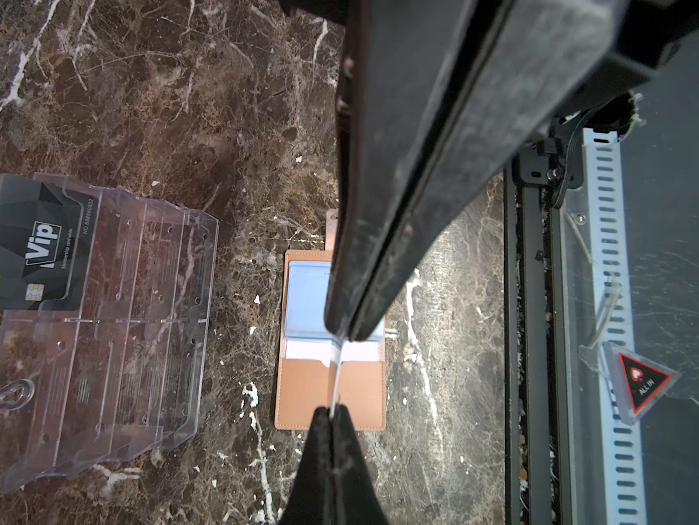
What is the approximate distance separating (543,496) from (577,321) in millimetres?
160

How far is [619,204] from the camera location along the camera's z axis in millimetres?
339

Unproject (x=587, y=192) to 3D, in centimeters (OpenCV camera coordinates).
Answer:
(25.9, -7.2, 33.7)

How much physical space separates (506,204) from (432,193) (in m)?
0.316

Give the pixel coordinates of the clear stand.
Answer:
(102, 340)

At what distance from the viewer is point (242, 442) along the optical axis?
279mm

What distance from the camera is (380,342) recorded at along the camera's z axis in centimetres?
29.8

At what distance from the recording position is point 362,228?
0.065m

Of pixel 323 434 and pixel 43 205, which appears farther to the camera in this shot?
pixel 43 205

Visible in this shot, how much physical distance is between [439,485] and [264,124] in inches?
15.33

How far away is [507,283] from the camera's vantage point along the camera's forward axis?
32.2 centimetres

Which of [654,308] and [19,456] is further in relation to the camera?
[654,308]

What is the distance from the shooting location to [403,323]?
1.005ft

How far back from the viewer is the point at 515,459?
0.298 m

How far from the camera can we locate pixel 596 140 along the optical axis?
1.147 ft

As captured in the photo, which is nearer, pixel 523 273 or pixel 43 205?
pixel 43 205

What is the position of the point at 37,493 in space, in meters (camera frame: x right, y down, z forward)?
(-0.288, 0.199, 0.258)

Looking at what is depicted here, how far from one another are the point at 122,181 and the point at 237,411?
0.258 metres
